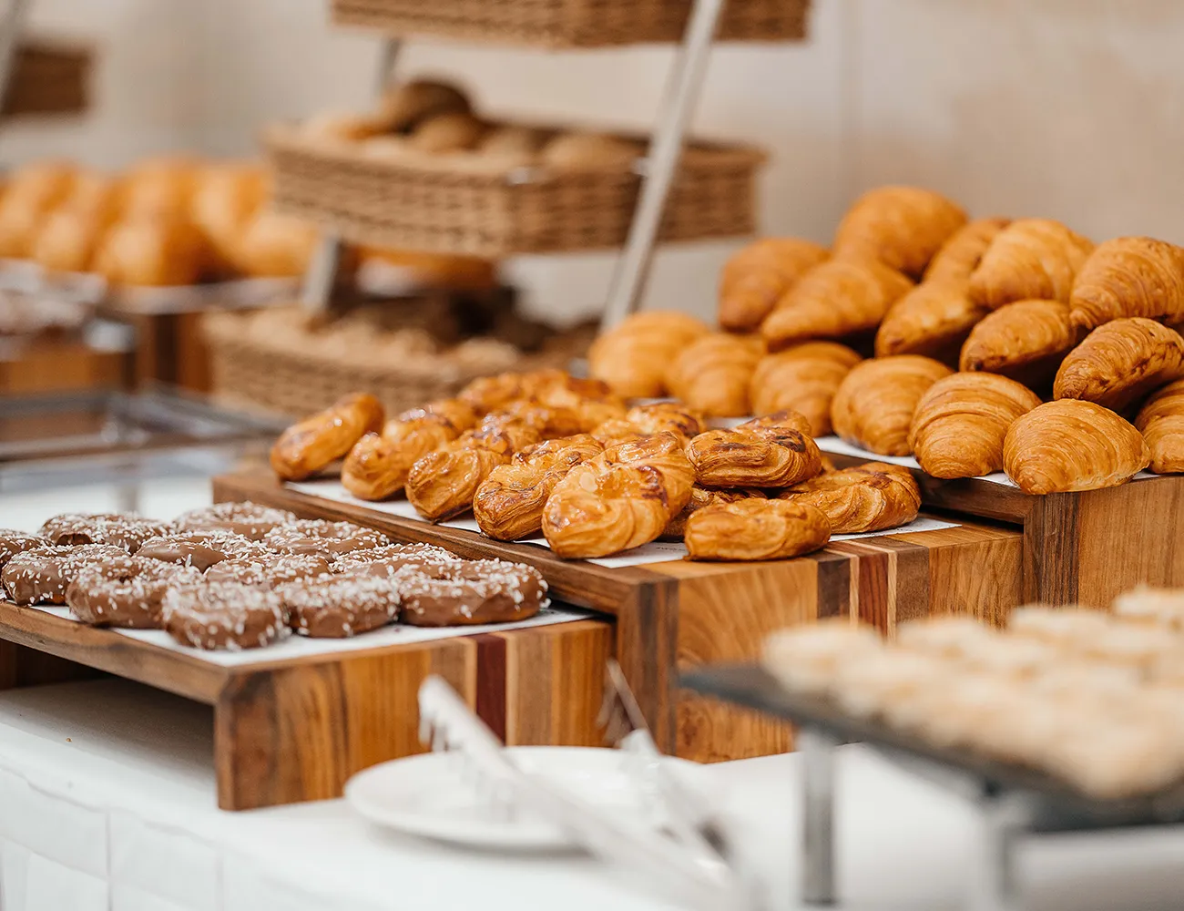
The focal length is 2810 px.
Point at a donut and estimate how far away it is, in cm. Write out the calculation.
Pixel: (470, 594)
Opposite edges: (399, 596), (546, 590)
Size in pixels = sqrt((546 - 399)^2 + (596 - 590)^2) = 147 px
Actual size ≈ 8.1 cm
Distance = focal length * actual size / size in pixels = 2810 * 8.1 / 147 = 154.8 cm
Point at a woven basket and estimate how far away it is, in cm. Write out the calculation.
Pixel: (504, 200)
Opposite edges: (276, 193), (752, 204)
Size in pixels = sqrt((752 - 276)^2 + (204 - 193)^2) = 476 px
Actual size ≈ 41.5 cm
Distance = focal length * actual size / size in pixels = 2810 * 41.5 / 476 = 245.0 cm
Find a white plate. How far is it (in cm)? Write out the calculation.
Pixel: (474, 821)
Opposite edges: (350, 803), (709, 782)
Size in pixels = sqrt((709 - 350)^2 + (803 - 782)^2) = 360 px
Actual size ≈ 18.3 cm
Distance = focal length * actual size / size in pixels = 2810 * 18.3 / 360 = 142.8 cm
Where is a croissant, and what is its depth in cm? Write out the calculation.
Pixel: (833, 302)
Opposite edges: (760, 332), (903, 275)
Size in pixels = sqrt((903 - 760)^2 + (332 - 275)^2) = 154 px
Actual size ≈ 10.5 cm
Distance = focal length * actual size / size in pixels = 2810 * 10.5 / 154 = 191.6 cm
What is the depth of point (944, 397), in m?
1.75
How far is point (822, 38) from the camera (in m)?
2.79
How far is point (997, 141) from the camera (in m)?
2.58
